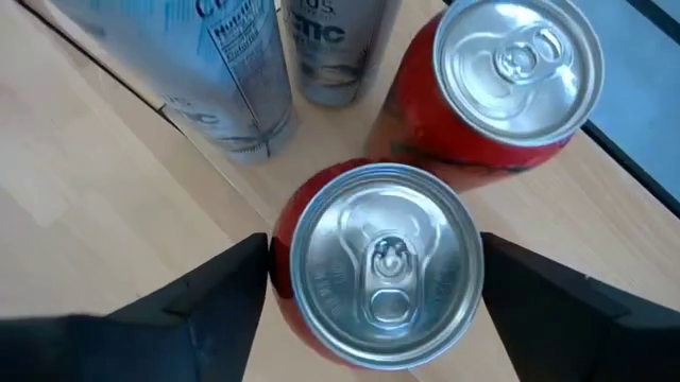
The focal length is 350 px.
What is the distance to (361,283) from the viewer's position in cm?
8.6

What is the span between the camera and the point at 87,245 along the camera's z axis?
0.256m

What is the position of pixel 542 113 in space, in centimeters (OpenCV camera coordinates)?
(6.4, -2.5, 10.8)

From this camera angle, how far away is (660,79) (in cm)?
123.6

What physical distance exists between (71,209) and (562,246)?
13.96 inches

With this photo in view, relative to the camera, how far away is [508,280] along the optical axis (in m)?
0.088

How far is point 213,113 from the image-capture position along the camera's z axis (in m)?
0.136

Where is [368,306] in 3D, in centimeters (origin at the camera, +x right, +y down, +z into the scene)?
(0.7, 2.8, 8.6)

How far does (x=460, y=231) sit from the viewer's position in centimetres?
9.1

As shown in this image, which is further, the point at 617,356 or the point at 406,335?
the point at 406,335

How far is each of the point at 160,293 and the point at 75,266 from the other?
0.821 feet

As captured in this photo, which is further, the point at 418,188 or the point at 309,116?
the point at 309,116

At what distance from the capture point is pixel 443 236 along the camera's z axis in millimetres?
91

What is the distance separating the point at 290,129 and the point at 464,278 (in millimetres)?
153

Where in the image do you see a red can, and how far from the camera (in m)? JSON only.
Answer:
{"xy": [378, 278], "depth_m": 0.087}

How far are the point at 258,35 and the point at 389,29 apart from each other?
0.259 feet

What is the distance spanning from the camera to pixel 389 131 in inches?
6.09

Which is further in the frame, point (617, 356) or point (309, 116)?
point (309, 116)
